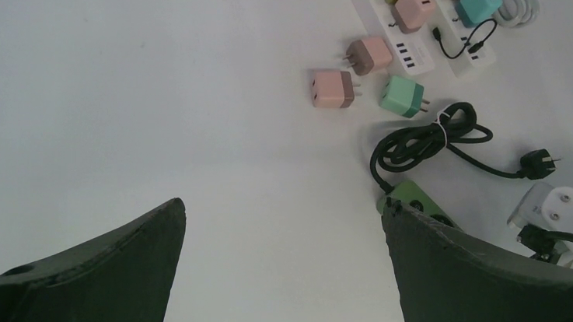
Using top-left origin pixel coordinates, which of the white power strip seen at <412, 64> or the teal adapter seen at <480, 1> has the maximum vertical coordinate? The white power strip
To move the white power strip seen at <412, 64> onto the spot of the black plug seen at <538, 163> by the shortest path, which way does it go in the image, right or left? Right
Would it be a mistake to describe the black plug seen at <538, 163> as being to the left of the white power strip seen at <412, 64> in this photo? Yes
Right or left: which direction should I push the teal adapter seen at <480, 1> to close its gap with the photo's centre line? Left
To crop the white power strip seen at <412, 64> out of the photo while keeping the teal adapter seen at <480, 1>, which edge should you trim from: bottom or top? Bottom
